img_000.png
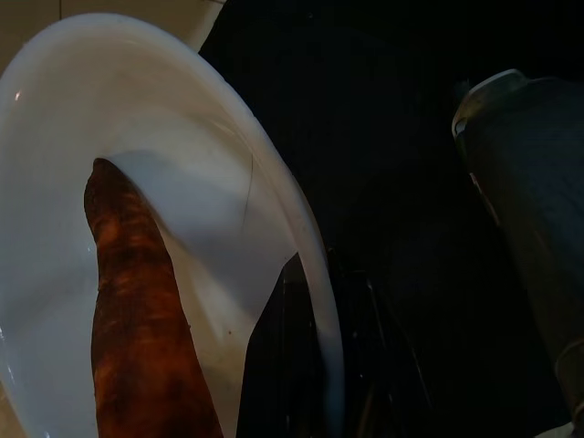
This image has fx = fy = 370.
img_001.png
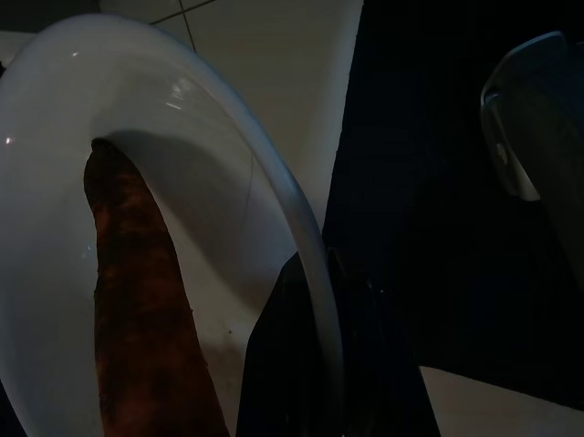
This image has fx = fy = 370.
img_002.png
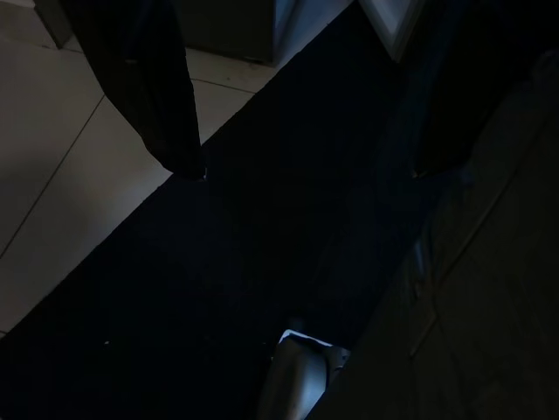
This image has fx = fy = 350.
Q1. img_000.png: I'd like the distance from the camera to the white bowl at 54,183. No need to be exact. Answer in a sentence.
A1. The camera is separated from the white bowl at 54,183 by 6 in.

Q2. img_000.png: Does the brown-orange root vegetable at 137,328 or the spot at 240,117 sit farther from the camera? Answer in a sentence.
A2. Of the brown-orange root vegetable at 137,328 and the spot at 240,117, the one sitting further away is the brown-orange root vegetable at 137,328.

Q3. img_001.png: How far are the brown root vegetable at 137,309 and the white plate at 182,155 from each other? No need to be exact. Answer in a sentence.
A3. A string stretched from the brown root vegetable at 137,309 to the white plate at 182,155 would measure 2 in.

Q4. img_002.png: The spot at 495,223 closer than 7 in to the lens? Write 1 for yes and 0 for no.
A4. 1

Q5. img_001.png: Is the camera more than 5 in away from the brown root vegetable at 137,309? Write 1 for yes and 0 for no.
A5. 0

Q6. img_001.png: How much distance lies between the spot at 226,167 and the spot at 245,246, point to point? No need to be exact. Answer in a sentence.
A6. The direct distance between the spot at 226,167 and the spot at 245,246 works out to 1 in.

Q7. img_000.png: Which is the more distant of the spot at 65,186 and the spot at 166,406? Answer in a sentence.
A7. Between the spot at 65,186 and the spot at 166,406, the object deeper in the scene is the spot at 65,186.

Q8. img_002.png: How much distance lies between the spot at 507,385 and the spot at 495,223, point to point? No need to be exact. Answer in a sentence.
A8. The spot at 507,385 and the spot at 495,223 sit about 2 in from each other.

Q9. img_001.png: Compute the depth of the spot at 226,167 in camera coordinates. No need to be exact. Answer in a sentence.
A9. Looking through the camera, the spot at 226,167 is about 5 in away.

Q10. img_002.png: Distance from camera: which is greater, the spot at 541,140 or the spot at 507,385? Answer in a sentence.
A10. Given the spot at 541,140 and the spot at 507,385, the farther one from the lens is the spot at 507,385.

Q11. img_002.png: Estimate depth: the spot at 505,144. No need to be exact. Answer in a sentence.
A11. The camera sees the spot at 505,144 at a depth of 3 in.

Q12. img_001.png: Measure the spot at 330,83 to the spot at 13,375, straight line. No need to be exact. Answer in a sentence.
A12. Taking depth into account, the spot at 330,83 and the spot at 13,375 are 19 in apart.

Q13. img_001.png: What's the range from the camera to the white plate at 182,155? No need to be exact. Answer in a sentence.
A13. The depth of the white plate at 182,155 is 5 in.

